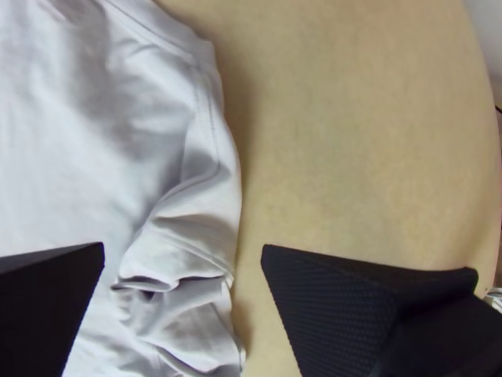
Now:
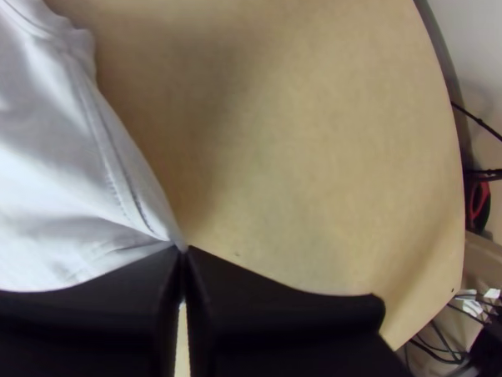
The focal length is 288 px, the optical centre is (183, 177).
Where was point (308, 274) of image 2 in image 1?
hidden
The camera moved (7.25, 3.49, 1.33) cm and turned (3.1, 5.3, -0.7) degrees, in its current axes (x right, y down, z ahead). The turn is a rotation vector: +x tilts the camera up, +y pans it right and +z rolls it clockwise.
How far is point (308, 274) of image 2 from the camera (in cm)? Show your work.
Same point in image 1: hidden, so can't triangulate
Depth ~ 22.1 cm
